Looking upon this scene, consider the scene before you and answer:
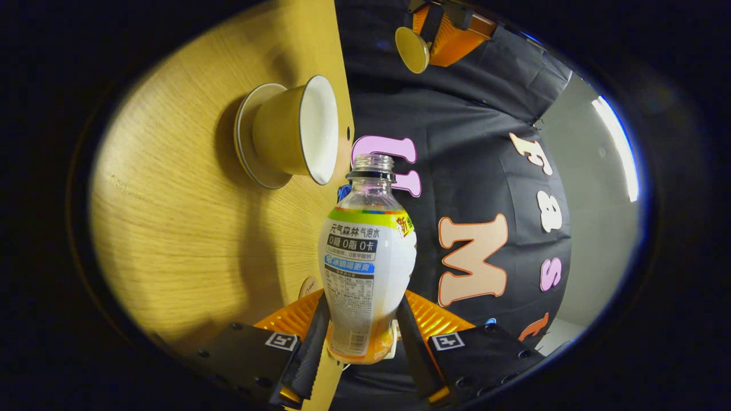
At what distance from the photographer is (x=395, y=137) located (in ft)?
2.563

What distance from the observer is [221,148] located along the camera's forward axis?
0.093 meters

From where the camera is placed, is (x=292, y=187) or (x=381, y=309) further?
(x=292, y=187)

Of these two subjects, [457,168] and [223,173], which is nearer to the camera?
[223,173]

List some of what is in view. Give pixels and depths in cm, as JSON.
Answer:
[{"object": "uncapped bottle", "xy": [367, 256], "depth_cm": 9.2}, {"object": "open teacup", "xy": [294, 133], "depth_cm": 10.1}]

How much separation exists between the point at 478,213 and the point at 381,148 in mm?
529

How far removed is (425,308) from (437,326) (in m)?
0.022

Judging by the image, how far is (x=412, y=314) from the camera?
9.8 cm

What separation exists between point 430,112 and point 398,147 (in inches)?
13.14

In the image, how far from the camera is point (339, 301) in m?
0.103

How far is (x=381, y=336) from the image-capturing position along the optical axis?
114mm

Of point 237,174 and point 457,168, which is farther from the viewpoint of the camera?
point 457,168

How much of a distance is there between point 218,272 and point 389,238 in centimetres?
11.8

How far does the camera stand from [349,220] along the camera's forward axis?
96 mm

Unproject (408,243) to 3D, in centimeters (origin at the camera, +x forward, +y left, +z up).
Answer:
(10.1, -2.4, -2.2)

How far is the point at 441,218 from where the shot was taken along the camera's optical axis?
0.657m

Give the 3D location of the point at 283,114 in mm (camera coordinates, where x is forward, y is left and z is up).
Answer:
(98, 56, 74)

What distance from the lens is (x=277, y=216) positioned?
18.5cm
